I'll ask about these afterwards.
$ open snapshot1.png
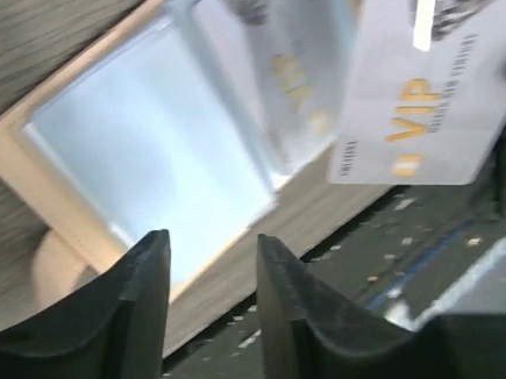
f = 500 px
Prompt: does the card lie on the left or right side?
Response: right

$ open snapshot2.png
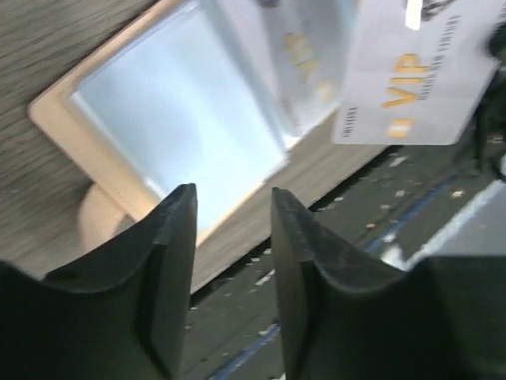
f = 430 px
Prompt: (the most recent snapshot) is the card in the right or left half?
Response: right

